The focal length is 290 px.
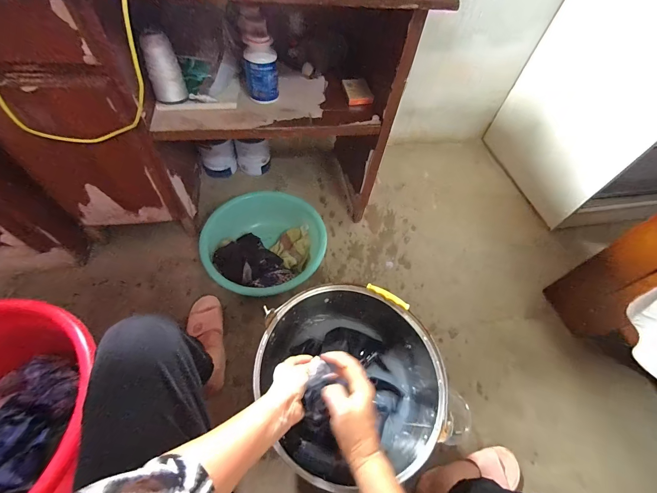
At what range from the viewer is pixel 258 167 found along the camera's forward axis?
1.119 meters

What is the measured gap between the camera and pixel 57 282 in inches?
33.17

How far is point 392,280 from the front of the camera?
3.049 ft

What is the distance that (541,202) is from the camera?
1.104 meters

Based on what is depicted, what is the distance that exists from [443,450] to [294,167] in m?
1.036

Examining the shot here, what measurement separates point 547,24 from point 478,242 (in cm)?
77.1

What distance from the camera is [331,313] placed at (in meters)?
0.680

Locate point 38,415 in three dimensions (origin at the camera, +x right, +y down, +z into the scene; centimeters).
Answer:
(-50.0, 29.1, 49.8)

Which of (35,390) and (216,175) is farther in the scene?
(216,175)

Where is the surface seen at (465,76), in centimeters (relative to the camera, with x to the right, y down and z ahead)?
(51.2, -63.4, 107.7)

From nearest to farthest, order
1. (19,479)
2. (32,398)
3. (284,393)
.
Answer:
1. (284,393)
2. (19,479)
3. (32,398)

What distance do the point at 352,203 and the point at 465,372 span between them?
2.049 feet

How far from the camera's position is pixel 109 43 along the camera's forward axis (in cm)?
49.0

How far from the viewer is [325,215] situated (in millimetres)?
1052

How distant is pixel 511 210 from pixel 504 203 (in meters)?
0.040

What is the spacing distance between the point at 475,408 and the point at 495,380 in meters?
0.094

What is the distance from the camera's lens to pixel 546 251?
3.419ft

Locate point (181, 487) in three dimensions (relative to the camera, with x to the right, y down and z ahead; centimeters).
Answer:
(-14.8, 24.2, 28.9)

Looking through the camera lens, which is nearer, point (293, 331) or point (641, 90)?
point (293, 331)

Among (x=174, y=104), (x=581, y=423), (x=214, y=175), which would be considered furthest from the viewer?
(x=214, y=175)

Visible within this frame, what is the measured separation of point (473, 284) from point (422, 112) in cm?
69.8

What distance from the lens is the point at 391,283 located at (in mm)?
923

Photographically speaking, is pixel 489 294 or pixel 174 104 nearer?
pixel 174 104
